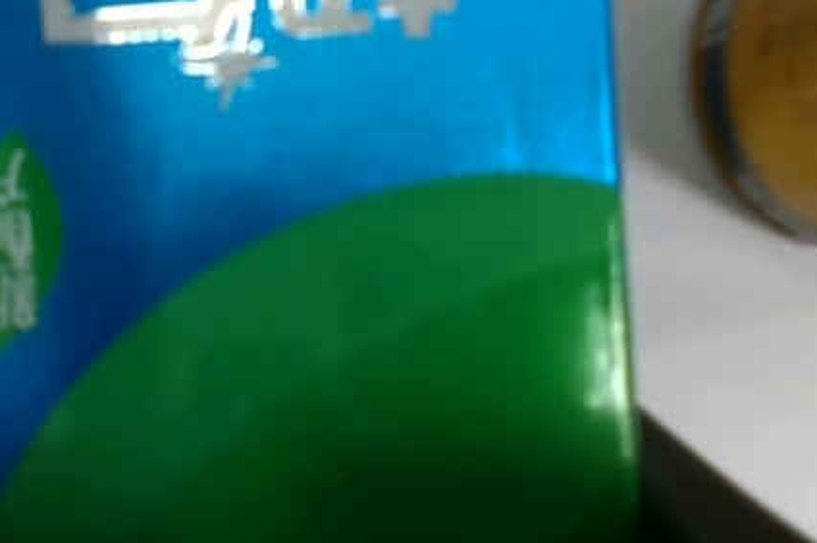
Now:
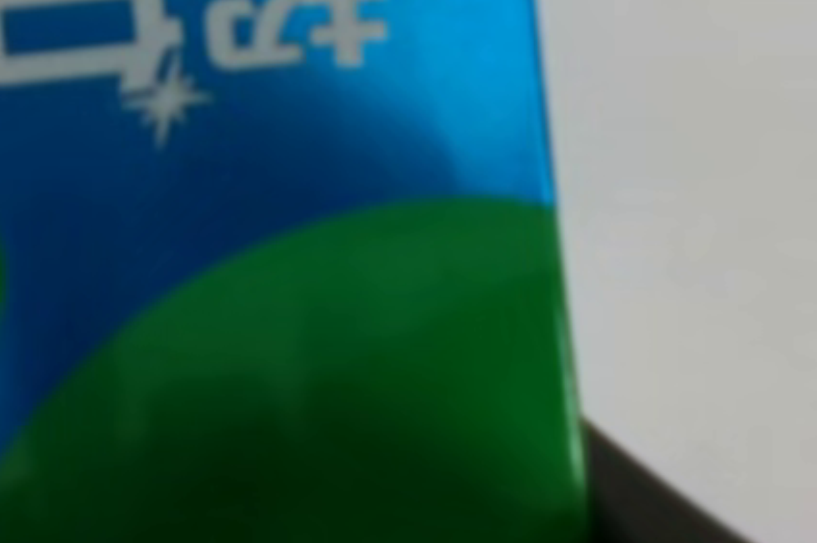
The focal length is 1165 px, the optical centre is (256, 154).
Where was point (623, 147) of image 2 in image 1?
out of view
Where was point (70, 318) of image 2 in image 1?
moved
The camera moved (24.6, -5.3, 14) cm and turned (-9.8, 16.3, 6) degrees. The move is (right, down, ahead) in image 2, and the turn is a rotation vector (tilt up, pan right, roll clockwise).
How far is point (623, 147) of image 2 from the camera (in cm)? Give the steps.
Same point in image 1: out of view, so can't triangulate
Depth ≈ 15.4 cm
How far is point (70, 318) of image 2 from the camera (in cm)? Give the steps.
Same point in image 1: it moved, so can't triangulate
Depth ≈ 7.5 cm
